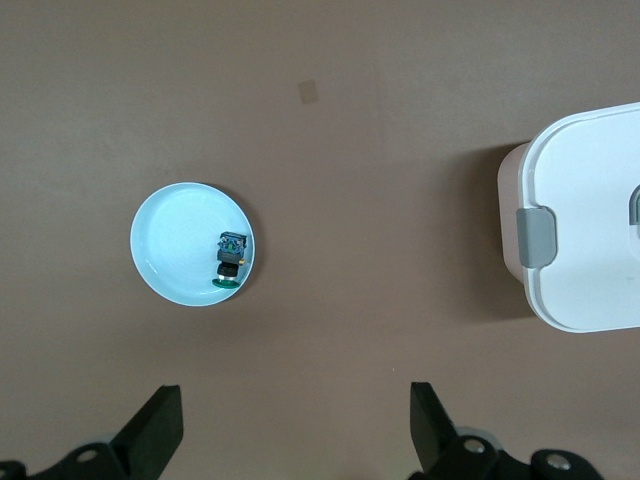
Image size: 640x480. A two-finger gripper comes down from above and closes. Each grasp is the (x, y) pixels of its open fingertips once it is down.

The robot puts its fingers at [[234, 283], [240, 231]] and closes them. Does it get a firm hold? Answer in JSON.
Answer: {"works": false, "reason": "too_narrow"}

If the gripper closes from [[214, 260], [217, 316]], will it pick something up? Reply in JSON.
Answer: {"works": true}

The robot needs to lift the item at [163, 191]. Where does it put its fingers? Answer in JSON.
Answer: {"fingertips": [[213, 246], [261, 269]]}

